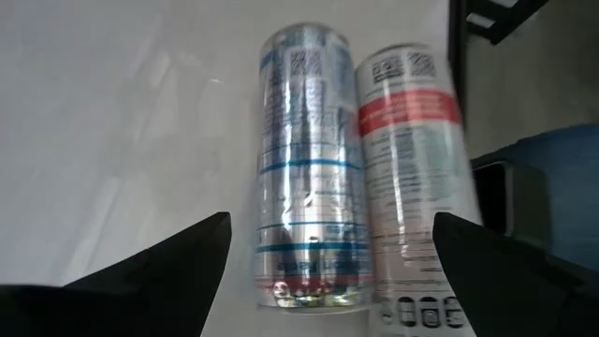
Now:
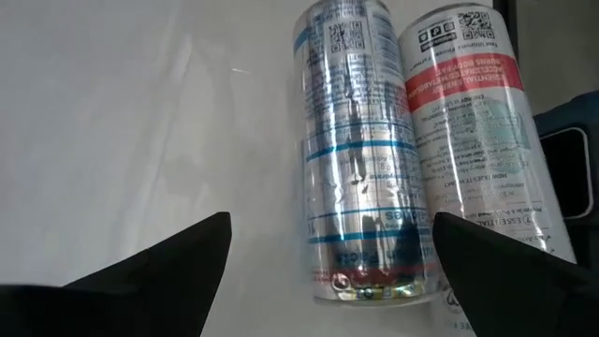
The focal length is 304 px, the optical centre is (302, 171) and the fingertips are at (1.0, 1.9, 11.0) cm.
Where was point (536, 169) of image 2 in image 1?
[464, 195]
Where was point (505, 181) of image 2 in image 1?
[437, 204]
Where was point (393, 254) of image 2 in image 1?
[330, 265]
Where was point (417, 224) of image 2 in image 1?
[357, 239]
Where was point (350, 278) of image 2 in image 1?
[289, 286]
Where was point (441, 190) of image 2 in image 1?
[382, 209]
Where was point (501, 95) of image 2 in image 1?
[439, 127]
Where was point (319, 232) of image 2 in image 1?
[266, 241]
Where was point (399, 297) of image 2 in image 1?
[333, 305]
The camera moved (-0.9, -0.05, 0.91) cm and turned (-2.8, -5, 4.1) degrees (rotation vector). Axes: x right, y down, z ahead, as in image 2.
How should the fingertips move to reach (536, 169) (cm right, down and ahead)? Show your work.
In image 1: (464, 195)
Lens distortion: small
Corrected for the turn = (464, 195) rotated by (2.8, 5, -4.1) degrees = (500, 168)
Shift in x = 500 - 536 = -36 px
Pixels from centre = 500 - 302 = 198 px
Depth = (focal length * move right - pixels from centre * move ahead) / shift = (304 * (-0.9) - 198 * 0.91) / (-36) = (-273.6 - 180.18) / (-36) = -453.78 / (-36) = 12.6 cm
Right of the camera ≈ 9.9 cm
Down from the camera ≈ -0.1 cm
From the fingertips = (right, down, depth) - fingertips = (9.9, -0.1, 12.6) - (1.0, 1.9, 11.0) = (8.9, -2.0, 1.6) cm
Is that point where the fingertips would close? no
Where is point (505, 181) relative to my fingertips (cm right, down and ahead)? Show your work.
In image 1: (437, 204)
Lens distortion: small
Corrected for the turn = (437, 204) rotated by (2.8, 5, -4.1) degrees = (471, 179)
Shift in x = 471 - 505 = -34 px
Pixels from centre = 471 - 302 = 169 px
Depth = (focal length * move right - pixels from centre * move ahead) / shift = (304 * (-0.9) - 169 * 0.91) / (-34) = (-273.6 - 153.79) / (-34) = -427.39 / (-34) = 12.6 cm
Right of the camera = (x - centre x) * depth / focal length = (505 - 302) * 12.6 / 304 = 8.4 cm
Down from the camera = (y - centre y) * depth / focal length = (181 - 171) * 12.6 / 304 = 0.4 cm
From the fingertips = (right, down, depth) - fingertips = (8.4, 0.4, 12.6) - (1.0, 1.9, 11.0) = (7.4, -1.5, 1.6) cm
Is that point where the fingertips would close? no
